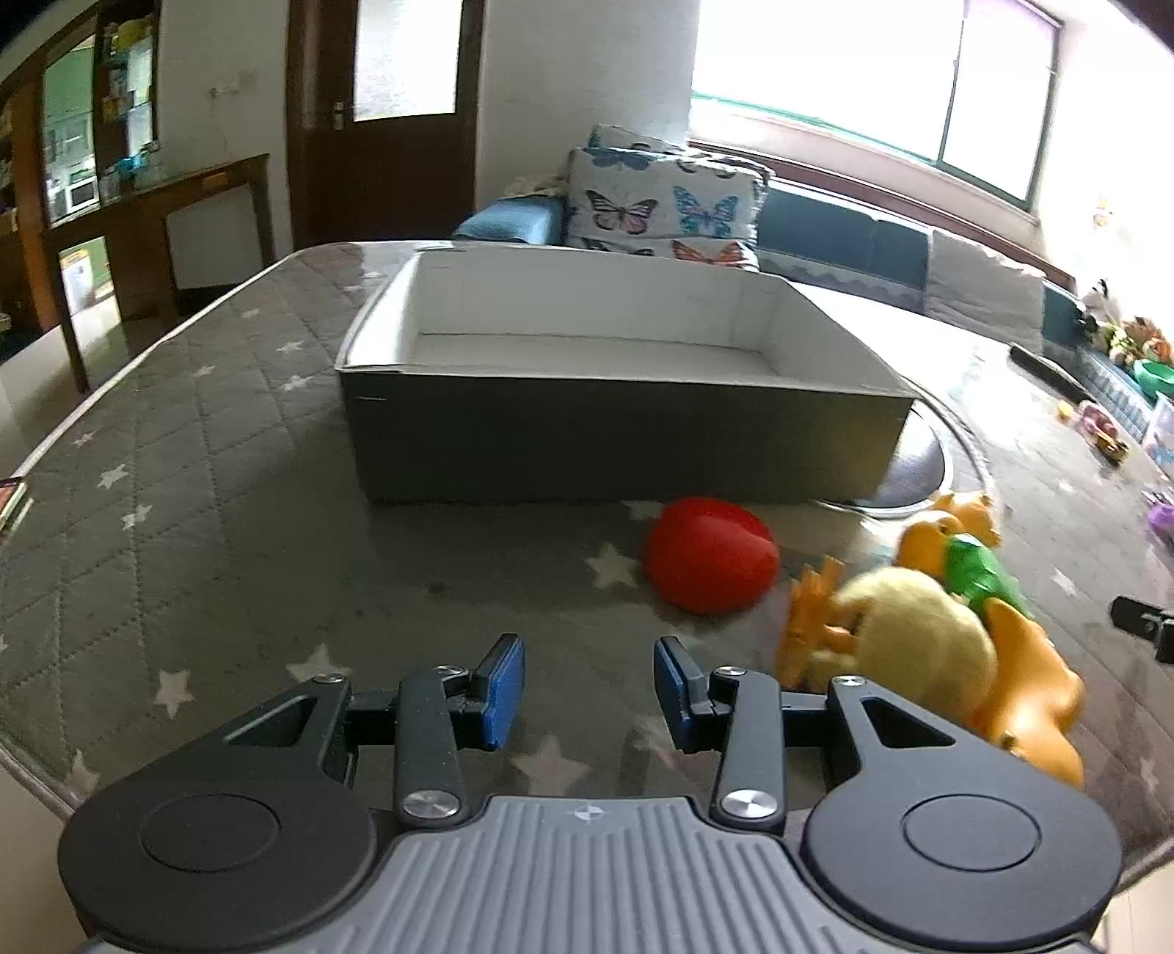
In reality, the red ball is 0.059 meters wide.
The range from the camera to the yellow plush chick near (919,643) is 0.168 meters.
